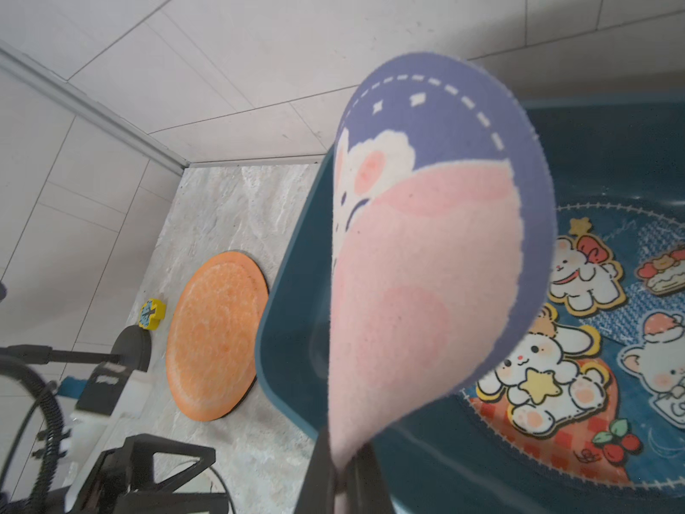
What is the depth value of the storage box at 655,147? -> 0.172 metres.
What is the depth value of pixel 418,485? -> 0.182 metres.
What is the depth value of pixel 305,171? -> 0.402 metres.
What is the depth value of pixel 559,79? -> 0.208 metres.
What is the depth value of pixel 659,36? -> 0.169 metres.
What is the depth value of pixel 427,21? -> 0.211 metres.
